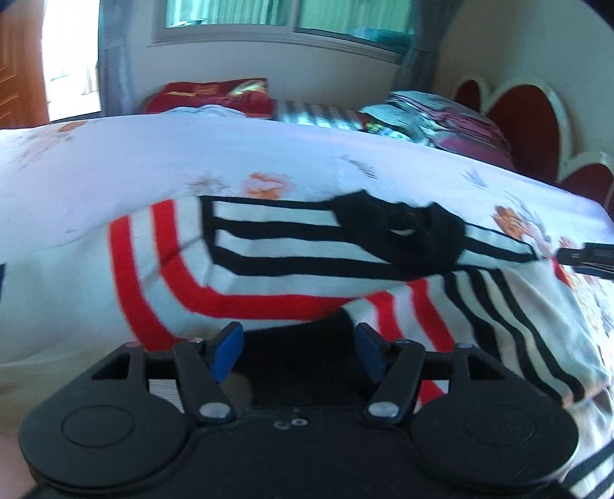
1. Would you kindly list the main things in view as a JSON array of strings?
["striped long-sleeved top", "bed with a floral sheet", "headboard", "pile of folded fabric", "red patterned fabric item", "window", "curtains", "door", "black gripper"]
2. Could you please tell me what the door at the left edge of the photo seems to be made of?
The door seems to be made of wood.
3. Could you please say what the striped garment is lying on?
The striped garment is lying on the bed.
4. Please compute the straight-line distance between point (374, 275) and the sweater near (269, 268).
about 81 millimeters
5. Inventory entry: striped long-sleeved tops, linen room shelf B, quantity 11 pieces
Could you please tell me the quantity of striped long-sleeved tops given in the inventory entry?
The inventory entry gives a quantity of 11 pieces.
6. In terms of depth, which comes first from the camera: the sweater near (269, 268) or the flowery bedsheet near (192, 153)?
the sweater
